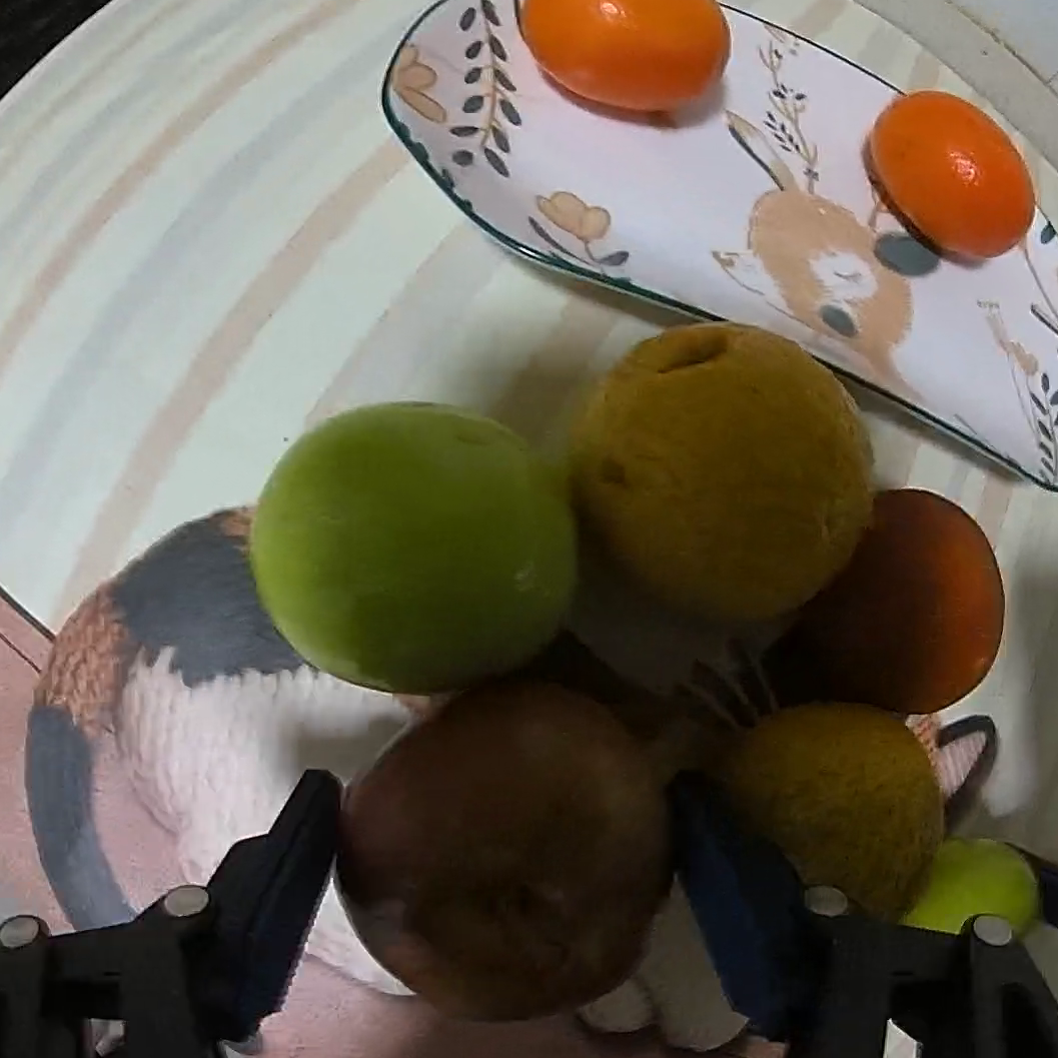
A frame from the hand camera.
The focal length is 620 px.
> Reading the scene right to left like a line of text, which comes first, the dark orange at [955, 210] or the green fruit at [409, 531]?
the dark orange
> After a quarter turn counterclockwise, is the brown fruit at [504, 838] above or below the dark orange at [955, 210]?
below
